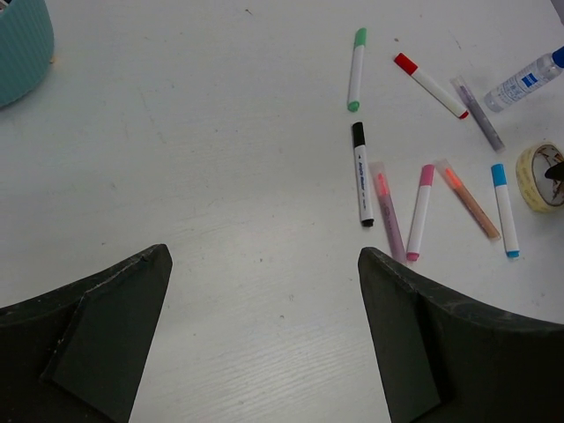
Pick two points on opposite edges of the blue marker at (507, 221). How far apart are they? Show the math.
Physical size ≈ 12.4 cm
Opposite edges: (497, 163), (514, 258)
Apparent size = √((514 − 497)² + (258 − 163)²) = 97 px
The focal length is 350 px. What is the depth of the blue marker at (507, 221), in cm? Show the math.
Distance from the camera = focal length × physical size ÷ apparent size = 350 × 12.4 ÷ 97 = 44.7 cm
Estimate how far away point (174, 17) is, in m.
0.37
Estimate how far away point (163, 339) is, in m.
0.29
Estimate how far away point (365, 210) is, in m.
0.37
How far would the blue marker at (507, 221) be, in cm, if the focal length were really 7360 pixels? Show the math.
Distance from the camera = focal length × physical size ÷ apparent size = 7360 × 12.4 ÷ 97 = 940.9 cm
